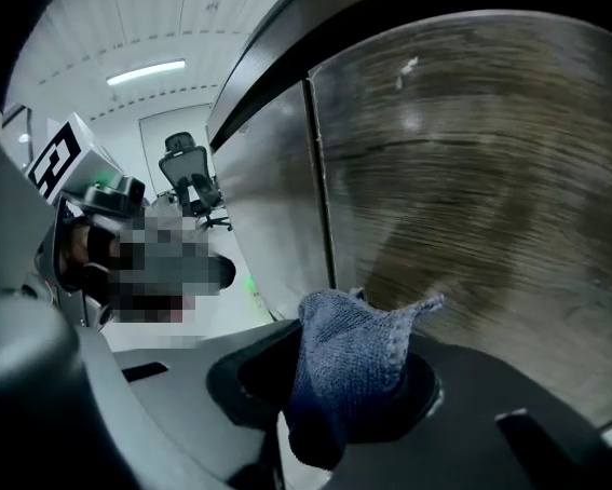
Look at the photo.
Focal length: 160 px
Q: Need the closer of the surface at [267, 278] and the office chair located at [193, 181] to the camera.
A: The surface at [267, 278] is closest.
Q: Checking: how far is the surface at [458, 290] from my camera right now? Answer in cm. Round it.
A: The surface at [458, 290] sits about 8 centimetres away.
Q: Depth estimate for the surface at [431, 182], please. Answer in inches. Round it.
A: About 3 inches.
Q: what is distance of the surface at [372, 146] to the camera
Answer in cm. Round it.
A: The depth is 8 centimetres.
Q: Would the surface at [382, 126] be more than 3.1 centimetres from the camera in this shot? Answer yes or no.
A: Yes
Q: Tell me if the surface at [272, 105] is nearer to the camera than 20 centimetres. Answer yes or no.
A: Yes
